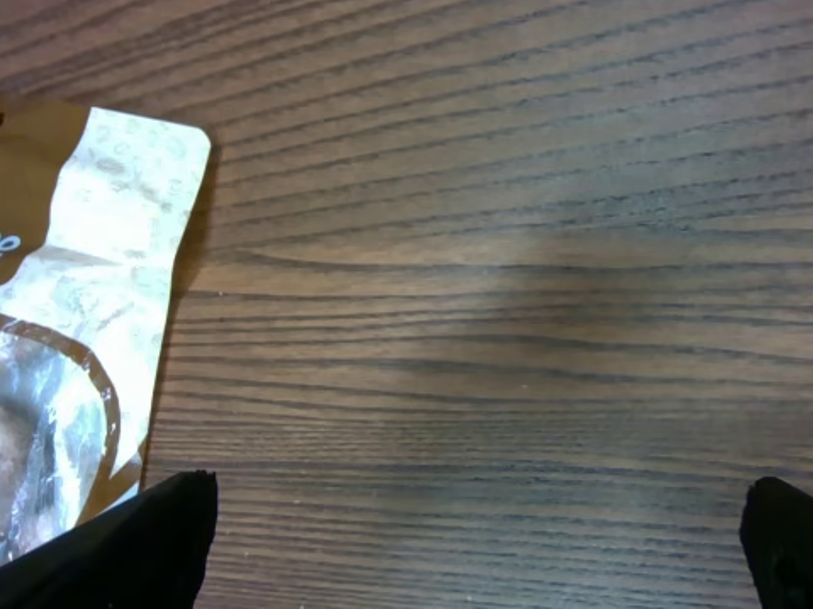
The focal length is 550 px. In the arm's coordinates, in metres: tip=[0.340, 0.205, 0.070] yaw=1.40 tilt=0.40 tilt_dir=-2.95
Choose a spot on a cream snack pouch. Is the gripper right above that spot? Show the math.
Cream snack pouch: pixel (70, 177)
Spot straight below the gripper: (520, 399)
Error right in the image ≈ -0.143 m
Error up in the image ≈ 0.070 m
Image right, in the arm's axes = (cos(yaw), sin(yaw)) = (cos(1.40), sin(1.40)) = (0.170, 0.985)
Image up, in the arm's axes = (-sin(yaw), cos(yaw)) = (-0.985, 0.170)
Move = error right · image right + error up · image up = -0.143 · (0.170, 0.985) + 0.070 · (-0.985, 0.170) = (-0.093, -0.129) m
Target = tip + move = (0.340, 0.205) + (-0.093, -0.129) = (0.247, 0.076) m
Distance to move = √((-0.093)² + (-0.129)²) = 0.159 m
Lined up (within 0.02 m)? 0.159 ≥ 0.02, so no
